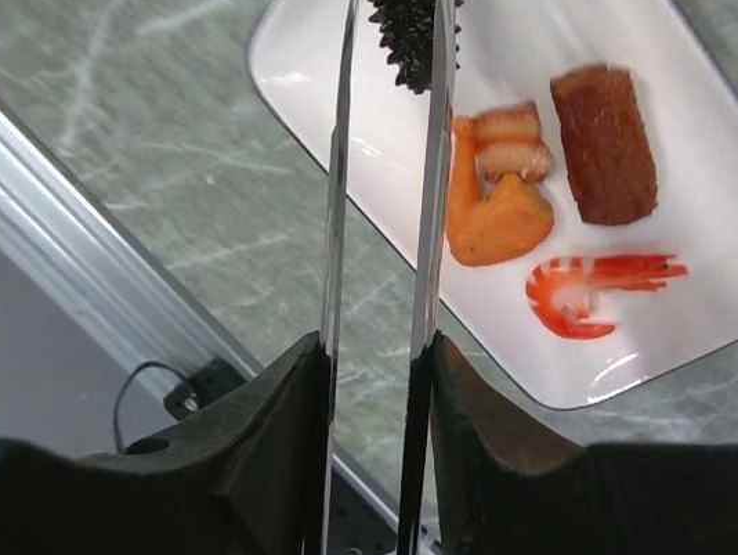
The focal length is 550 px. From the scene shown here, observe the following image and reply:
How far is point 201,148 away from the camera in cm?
31.3

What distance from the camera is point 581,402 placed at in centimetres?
28.4

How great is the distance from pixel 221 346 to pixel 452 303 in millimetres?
177

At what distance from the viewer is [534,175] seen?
0.808 feet

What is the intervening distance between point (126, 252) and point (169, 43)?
140 millimetres

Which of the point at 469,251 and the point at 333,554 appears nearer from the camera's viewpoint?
the point at 469,251

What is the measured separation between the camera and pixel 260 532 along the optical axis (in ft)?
0.210

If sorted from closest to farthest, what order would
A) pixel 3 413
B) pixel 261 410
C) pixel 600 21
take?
1. pixel 261 410
2. pixel 600 21
3. pixel 3 413

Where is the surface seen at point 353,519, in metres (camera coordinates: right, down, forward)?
(-0.012, 0.182, 0.408)

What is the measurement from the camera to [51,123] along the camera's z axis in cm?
33.5

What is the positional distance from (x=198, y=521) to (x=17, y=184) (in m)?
0.385

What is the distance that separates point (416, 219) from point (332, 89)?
0.074m

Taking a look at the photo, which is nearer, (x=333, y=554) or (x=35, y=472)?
(x=35, y=472)

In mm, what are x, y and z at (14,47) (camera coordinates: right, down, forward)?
(-203, -132, 318)

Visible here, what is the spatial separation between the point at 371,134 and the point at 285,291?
12.3cm

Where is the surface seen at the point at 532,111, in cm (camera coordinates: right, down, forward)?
(7.3, -7.3, 23.7)

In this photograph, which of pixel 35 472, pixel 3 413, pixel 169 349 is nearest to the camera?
pixel 35 472

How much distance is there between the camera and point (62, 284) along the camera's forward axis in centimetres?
39.0

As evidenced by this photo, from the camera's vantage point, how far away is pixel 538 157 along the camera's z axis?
0.243m

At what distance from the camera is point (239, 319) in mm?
363

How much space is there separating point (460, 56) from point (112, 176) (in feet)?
0.736

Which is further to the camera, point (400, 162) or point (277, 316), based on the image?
point (277, 316)

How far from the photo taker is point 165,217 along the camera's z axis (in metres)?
0.343
